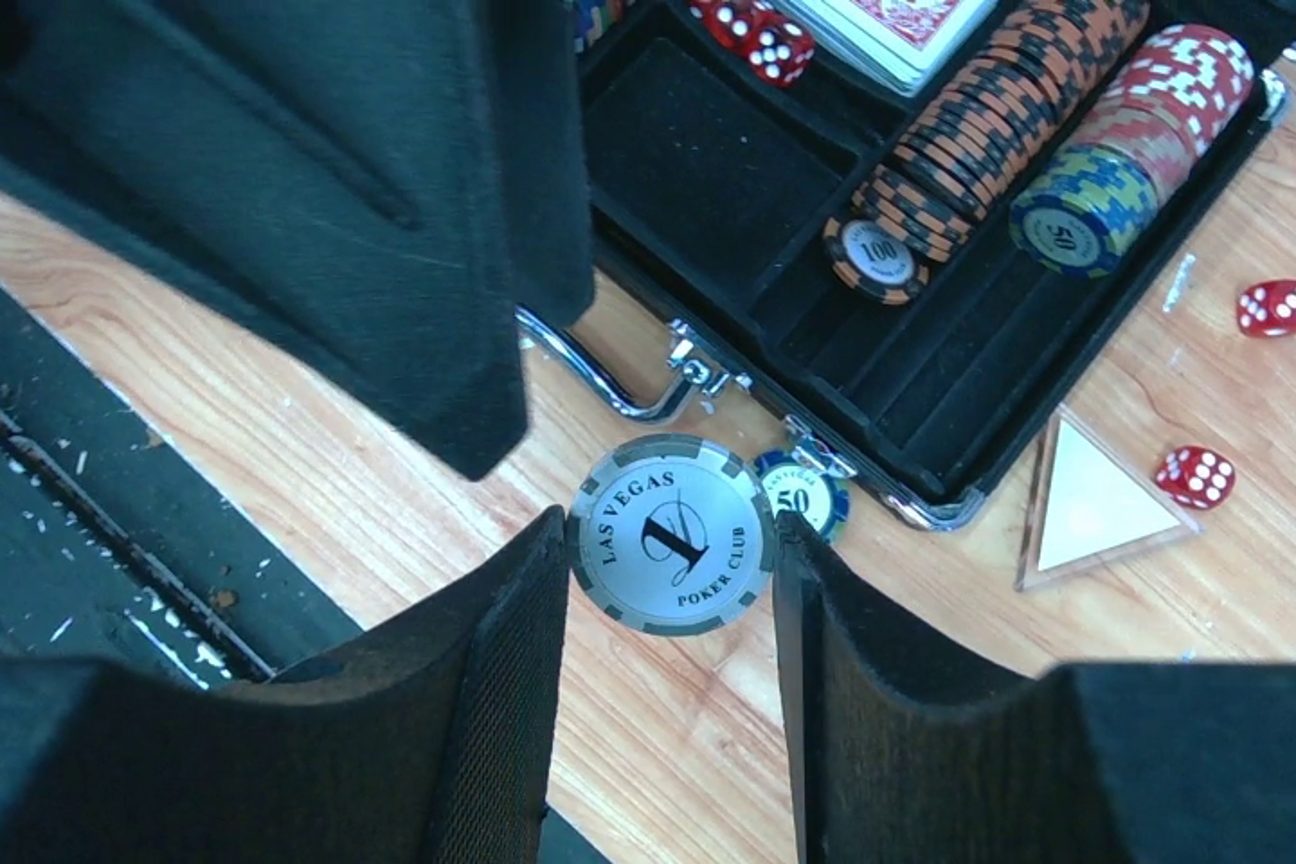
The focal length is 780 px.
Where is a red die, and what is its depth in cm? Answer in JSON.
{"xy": [1194, 476], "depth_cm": 26.7}
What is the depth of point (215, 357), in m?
0.278
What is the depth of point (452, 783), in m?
0.080
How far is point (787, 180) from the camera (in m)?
0.287
